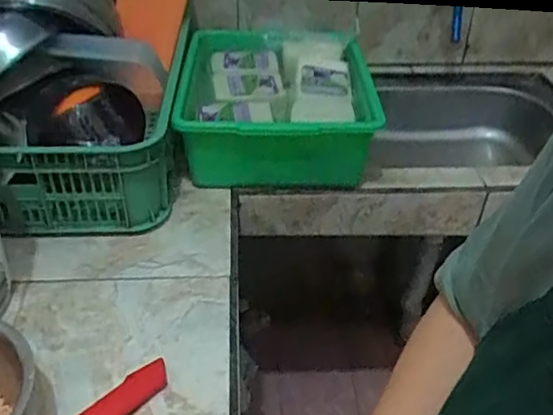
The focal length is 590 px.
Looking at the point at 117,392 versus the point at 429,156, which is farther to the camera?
the point at 429,156

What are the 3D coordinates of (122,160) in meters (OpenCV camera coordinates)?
(-0.194, -0.059, 0.740)

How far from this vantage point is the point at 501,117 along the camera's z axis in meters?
1.318

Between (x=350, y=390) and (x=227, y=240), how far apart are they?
0.956 meters

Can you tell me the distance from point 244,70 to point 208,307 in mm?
491

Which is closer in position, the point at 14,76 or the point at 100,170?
the point at 100,170

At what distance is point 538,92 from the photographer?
4.385ft

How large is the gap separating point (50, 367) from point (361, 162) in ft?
1.711

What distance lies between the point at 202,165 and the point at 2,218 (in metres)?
0.284

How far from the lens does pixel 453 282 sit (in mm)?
425

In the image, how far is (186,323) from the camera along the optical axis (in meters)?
0.688

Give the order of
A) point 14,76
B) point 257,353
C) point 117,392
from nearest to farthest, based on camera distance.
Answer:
point 117,392 → point 14,76 → point 257,353

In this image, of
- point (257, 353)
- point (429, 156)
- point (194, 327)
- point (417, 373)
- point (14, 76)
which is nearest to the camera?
point (417, 373)

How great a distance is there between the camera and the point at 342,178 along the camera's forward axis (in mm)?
910

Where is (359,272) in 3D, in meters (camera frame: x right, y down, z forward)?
(0.262, 0.203, 1.844)

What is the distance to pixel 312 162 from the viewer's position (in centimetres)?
87.1

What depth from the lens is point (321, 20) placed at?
1.155 metres

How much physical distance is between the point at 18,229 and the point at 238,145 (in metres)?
0.328

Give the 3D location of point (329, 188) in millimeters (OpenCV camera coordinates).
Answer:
(83, -29, 911)

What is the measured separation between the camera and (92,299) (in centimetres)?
70.9

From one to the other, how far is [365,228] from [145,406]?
0.480 metres

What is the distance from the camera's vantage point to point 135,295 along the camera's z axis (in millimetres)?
721
